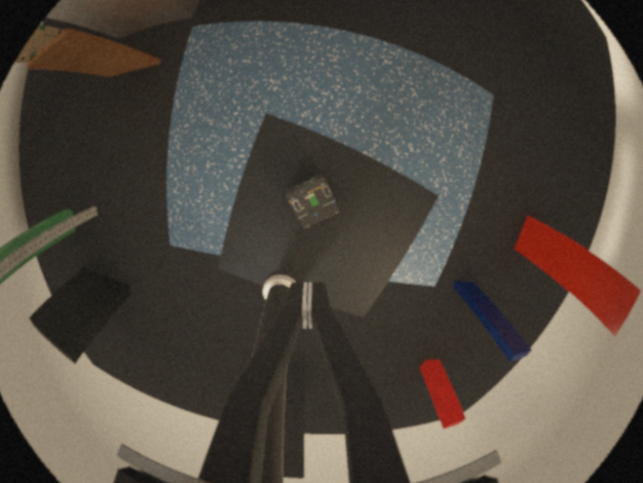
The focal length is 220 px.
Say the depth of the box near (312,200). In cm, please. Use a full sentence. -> The range from the camera to the box near (312,200) is 40 centimetres.
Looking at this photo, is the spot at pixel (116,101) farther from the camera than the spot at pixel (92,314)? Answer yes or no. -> No.
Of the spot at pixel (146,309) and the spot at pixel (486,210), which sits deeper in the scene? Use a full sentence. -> Of the two, the spot at pixel (146,309) and the spot at pixel (486,210), the farther is the spot at pixel (146,309).
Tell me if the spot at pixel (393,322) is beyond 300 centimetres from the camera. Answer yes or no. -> No.
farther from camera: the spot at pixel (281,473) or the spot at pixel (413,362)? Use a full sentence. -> Seen from the camera, of the spot at pixel (281,473) and the spot at pixel (413,362) the further one is the spot at pixel (413,362).
